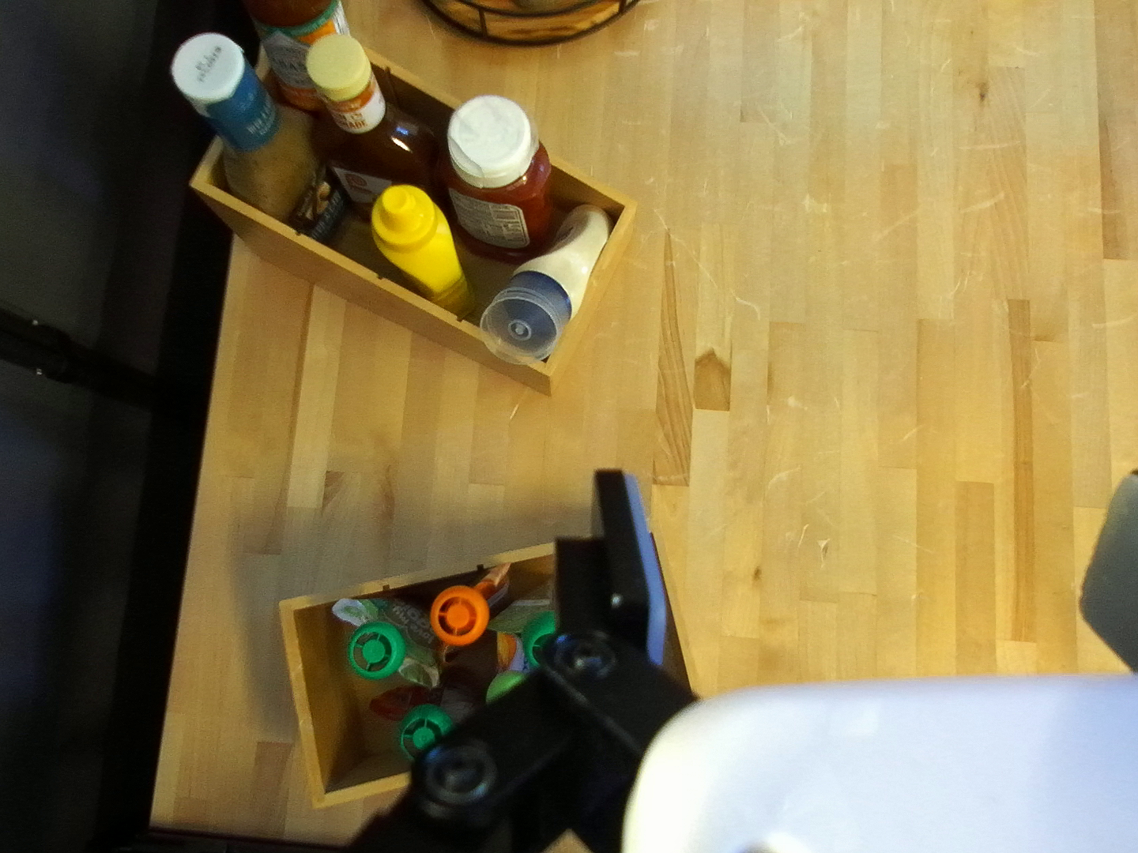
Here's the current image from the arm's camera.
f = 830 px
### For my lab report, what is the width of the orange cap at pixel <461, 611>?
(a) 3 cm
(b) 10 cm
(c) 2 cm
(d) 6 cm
a

